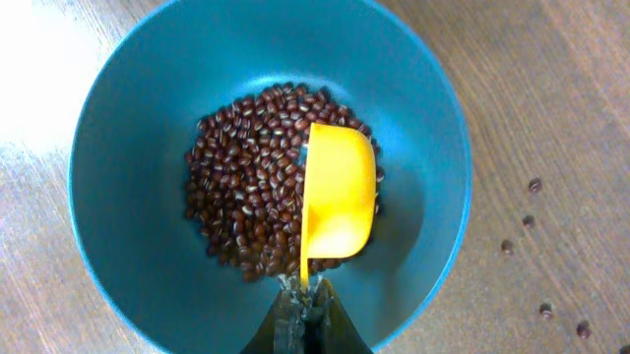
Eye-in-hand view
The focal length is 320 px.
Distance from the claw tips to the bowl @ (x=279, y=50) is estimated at 130 mm.
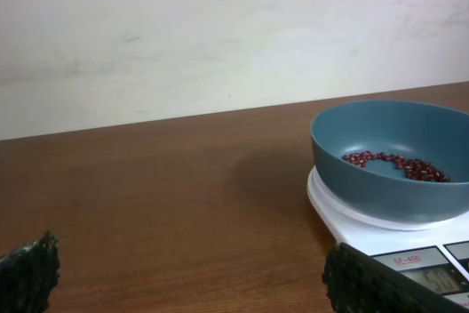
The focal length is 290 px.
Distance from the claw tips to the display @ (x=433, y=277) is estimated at 256 mm.
